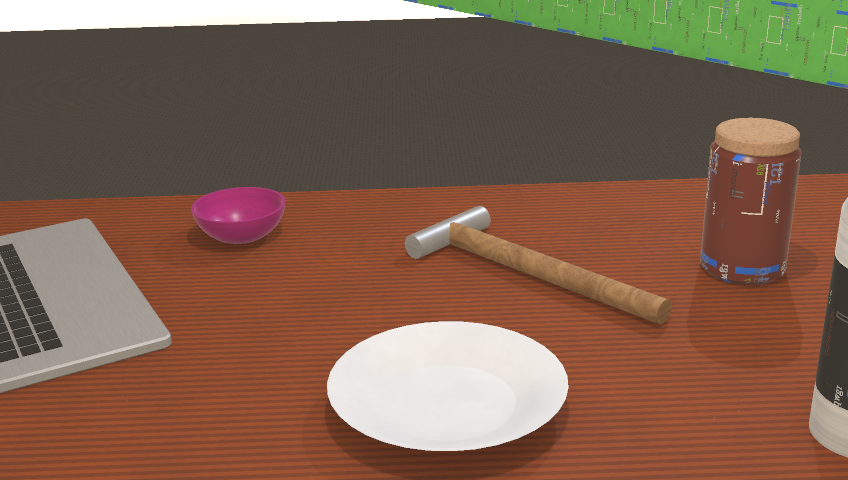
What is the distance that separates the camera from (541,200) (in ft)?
4.158

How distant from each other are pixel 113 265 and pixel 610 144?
2.776 meters

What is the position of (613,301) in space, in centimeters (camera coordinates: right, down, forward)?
(18.2, 5.9, 100.0)

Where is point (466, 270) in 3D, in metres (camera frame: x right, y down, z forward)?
(0.045, 0.032, 1.097)

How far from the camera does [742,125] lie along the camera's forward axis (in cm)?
103.3

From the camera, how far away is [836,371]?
77.4 centimetres

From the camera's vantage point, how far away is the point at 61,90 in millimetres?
4478

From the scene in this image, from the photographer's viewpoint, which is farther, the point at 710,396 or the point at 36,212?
the point at 36,212

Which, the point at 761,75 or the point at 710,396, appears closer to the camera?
the point at 710,396

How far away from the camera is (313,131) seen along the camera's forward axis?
388.5 centimetres

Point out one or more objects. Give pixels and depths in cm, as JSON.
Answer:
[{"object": "plate", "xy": [447, 386], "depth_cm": 88.5}, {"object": "jar", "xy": [750, 200], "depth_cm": 100.8}]

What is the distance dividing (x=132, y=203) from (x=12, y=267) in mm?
217

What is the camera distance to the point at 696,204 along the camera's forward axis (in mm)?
1244

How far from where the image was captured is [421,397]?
0.871 metres

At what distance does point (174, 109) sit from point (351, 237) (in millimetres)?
3182

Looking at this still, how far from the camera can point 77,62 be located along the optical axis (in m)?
4.909

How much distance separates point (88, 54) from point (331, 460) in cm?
464.2

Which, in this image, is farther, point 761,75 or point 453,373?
point 761,75
